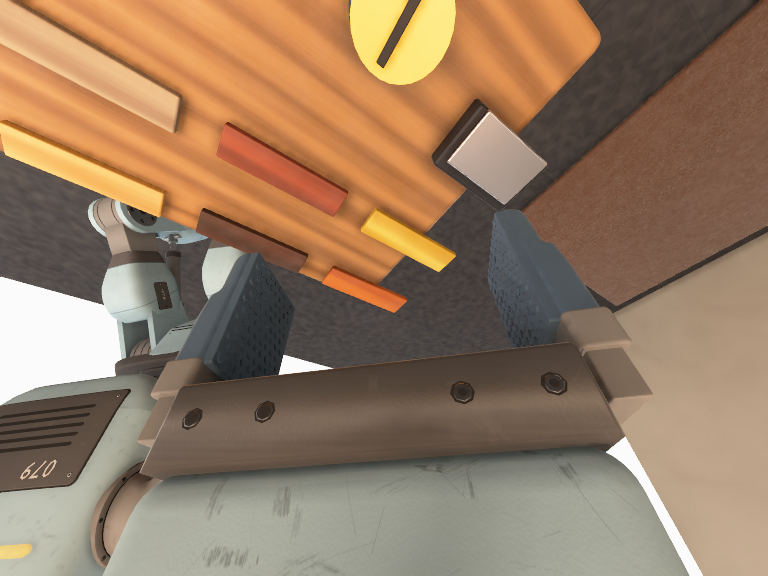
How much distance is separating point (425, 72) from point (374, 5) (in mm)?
63

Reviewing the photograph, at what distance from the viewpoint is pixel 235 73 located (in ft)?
1.138

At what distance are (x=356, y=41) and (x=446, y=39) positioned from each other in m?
0.076

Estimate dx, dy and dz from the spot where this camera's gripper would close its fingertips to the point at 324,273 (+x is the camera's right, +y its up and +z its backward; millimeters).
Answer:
(-116, 19, -454)

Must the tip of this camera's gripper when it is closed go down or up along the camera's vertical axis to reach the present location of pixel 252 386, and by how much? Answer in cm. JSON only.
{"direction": "down", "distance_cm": 3.3}

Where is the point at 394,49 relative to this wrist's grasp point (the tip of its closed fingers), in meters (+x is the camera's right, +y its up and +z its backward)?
(0.011, 0.196, -0.123)

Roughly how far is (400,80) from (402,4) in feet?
0.165

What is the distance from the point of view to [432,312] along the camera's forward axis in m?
2.056

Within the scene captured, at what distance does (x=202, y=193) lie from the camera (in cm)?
45.4

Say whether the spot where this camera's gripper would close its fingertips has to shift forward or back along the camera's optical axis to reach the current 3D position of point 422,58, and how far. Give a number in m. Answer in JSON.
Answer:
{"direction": "forward", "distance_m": 0.128}

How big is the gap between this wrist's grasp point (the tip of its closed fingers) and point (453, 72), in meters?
0.345

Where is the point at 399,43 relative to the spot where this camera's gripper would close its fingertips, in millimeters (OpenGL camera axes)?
(15, 198, -120)

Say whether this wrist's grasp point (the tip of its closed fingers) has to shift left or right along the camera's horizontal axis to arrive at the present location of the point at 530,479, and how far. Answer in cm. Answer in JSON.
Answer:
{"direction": "right", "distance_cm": 2.6}

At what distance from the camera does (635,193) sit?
140.9 centimetres

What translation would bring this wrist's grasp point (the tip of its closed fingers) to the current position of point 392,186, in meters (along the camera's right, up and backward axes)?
(0.015, 0.148, -0.326)

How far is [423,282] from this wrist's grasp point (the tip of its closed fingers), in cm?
172.2

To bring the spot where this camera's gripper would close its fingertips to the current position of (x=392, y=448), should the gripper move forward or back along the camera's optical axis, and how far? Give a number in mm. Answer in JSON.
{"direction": "back", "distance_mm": 75}

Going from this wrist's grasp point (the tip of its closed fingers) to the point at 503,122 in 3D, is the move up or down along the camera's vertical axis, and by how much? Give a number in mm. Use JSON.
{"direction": "up", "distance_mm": 195}

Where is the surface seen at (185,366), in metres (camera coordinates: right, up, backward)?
(-0.057, -0.023, -0.085)

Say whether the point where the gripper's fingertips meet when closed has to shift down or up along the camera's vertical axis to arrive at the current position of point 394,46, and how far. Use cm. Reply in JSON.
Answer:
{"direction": "up", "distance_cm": 19.5}
